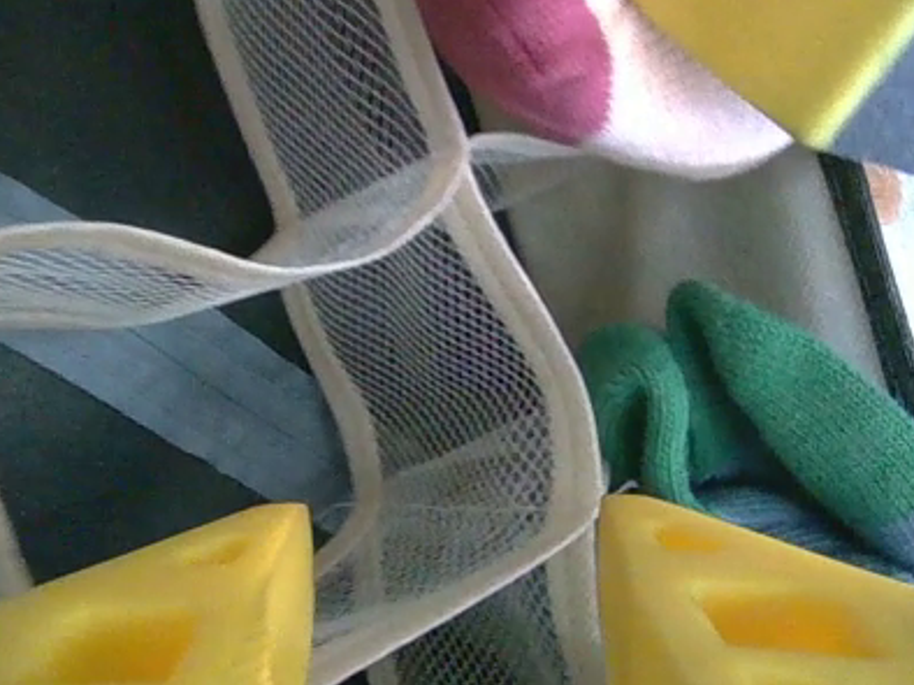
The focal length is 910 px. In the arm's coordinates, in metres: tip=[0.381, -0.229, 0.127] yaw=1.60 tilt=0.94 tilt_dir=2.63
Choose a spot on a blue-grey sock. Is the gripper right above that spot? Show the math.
Blue-grey sock: pixel (796, 456)
Where the gripper would land: (143, 529)
Error right in the image ≈ 0.081 m
Error up in the image ≈ 0.011 m
Image right, in the arm's axes = (cos(yaw), sin(yaw)) = (cos(1.60), sin(1.60)) = (-0.029, 1.000)
Image up, in the arm's axes = (-sin(yaw), cos(yaw)) = (-1.000, -0.029)
Move = error right · image right + error up · image up = 0.081 · (-0.029, 1.000) + 0.011 · (-1.000, -0.029) = (-0.013, 0.081) m
Target = tip + move = (0.381, -0.229) + (-0.013, 0.081) = (0.368, -0.148) m
Distance to move = √((-0.013)² + 0.081²) = 0.082 m
Lined up (within 0.02 m)? 0.082 ≥ 0.02, so no
